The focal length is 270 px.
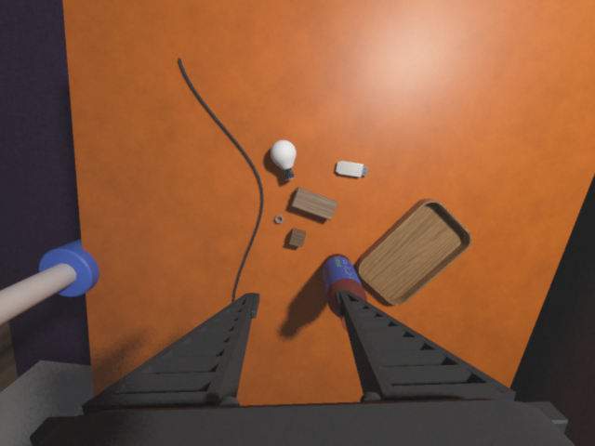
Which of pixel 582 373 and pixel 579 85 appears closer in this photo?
pixel 579 85

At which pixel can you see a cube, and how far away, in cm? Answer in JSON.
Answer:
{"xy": [297, 237], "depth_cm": 43.5}

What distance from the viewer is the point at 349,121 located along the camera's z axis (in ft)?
1.351

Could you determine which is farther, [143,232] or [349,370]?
[349,370]

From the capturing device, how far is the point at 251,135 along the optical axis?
16.47 inches

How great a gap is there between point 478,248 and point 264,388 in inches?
18.89

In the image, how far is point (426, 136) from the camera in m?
0.416

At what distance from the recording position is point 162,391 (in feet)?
0.260

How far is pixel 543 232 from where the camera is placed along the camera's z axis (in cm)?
45.3

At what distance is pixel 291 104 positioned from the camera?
407 millimetres

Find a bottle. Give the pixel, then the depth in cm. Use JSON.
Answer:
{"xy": [340, 280], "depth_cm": 37.1}

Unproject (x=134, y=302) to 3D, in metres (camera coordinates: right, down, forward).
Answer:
(-0.299, 0.146, 0.493)

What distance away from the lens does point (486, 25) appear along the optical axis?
37.9 cm

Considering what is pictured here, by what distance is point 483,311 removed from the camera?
0.491 meters

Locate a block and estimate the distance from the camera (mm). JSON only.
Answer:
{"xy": [314, 203], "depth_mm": 421}

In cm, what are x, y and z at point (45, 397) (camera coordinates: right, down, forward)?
(-111.0, 76.6, 118.3)

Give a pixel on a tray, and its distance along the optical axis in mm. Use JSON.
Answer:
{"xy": [414, 251], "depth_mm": 460}

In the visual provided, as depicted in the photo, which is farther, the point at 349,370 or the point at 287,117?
the point at 349,370

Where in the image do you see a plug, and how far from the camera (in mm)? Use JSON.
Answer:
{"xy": [351, 169], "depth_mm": 421}

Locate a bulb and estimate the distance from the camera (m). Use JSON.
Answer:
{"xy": [284, 157], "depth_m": 0.389}

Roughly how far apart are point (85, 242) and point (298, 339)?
41.7 cm

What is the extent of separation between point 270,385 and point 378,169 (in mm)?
461

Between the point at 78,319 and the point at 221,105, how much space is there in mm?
1456
